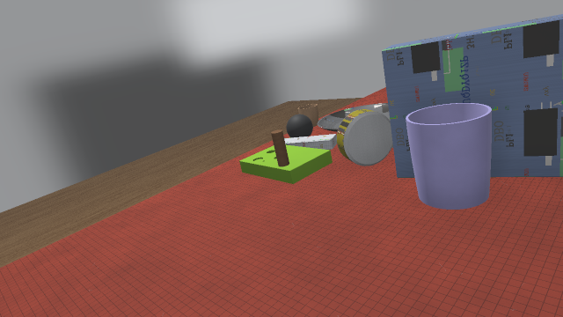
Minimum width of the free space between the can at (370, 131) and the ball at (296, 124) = 18.3 cm
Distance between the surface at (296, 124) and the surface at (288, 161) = 18.6 cm
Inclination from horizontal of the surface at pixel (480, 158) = 87°
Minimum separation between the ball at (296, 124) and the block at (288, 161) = 5.8 cm
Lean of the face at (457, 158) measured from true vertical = 3°
